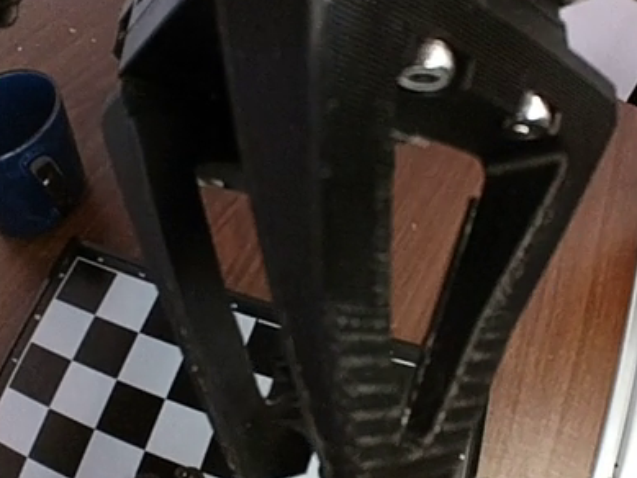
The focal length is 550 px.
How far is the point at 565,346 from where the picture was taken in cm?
33.6

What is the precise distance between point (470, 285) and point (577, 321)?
30.9 cm

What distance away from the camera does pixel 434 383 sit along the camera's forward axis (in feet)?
0.262

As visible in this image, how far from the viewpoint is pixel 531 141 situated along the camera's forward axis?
3.17 inches

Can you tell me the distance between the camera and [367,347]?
6.6 centimetres

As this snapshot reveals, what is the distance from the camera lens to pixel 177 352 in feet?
1.012

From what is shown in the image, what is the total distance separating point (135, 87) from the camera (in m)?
0.095

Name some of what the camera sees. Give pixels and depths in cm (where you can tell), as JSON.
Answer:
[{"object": "board", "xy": [36, 354], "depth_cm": 30.1}, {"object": "mug", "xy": [10, 148]}]

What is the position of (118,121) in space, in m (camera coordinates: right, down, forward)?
(-0.038, -0.022, 0.099)

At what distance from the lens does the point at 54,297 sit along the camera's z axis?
12.76 inches

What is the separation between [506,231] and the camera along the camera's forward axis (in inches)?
3.27

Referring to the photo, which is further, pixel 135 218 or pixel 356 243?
pixel 135 218

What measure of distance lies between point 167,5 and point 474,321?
6.9 cm

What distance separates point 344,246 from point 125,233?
0.342 meters

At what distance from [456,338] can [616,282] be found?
349 mm

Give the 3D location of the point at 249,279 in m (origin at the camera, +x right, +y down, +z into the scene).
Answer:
(-0.045, 0.026, 0.357)

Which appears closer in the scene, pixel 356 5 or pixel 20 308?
pixel 356 5

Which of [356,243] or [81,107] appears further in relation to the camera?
[81,107]
